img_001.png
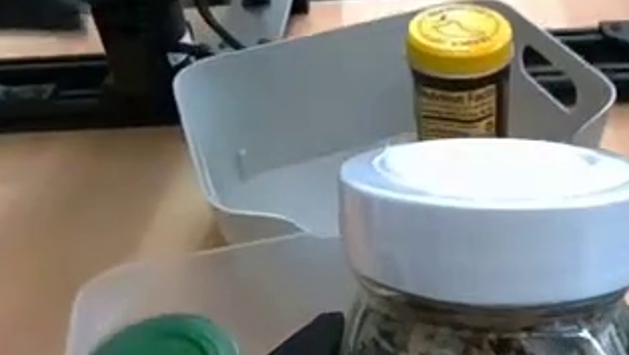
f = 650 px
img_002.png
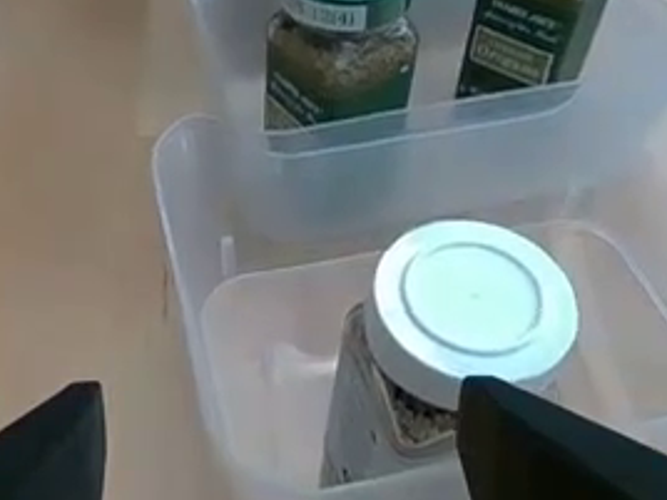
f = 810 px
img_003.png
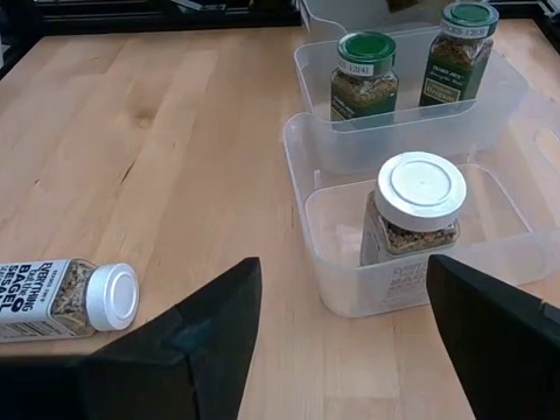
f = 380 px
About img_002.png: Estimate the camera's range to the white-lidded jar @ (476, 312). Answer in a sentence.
The camera sees the white-lidded jar @ (476, 312) at a depth of 200 mm.
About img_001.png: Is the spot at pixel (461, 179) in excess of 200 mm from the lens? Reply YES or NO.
NO
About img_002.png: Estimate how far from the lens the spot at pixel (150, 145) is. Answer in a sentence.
Seen from the camera, the spot at pixel (150, 145) lies at a depth of 377 mm.
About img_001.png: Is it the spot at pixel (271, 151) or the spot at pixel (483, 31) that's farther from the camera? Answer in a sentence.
Between the spot at pixel (271, 151) and the spot at pixel (483, 31), the greater distance from the camera belongs to the spot at pixel (271, 151).
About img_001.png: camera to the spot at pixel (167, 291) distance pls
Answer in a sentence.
Judging by eye, the spot at pixel (167, 291) is 284 mm from the camera.
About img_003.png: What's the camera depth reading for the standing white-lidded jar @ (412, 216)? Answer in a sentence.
The range from the camera to the standing white-lidded jar @ (412, 216) is 182 mm.
